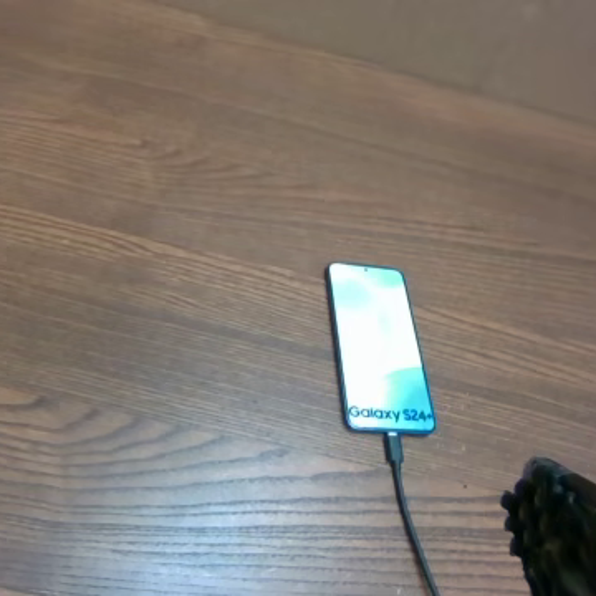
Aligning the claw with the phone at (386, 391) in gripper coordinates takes 13.4 cm to the right and 18.5 cm down.
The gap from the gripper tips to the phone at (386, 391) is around 36.5 cm.
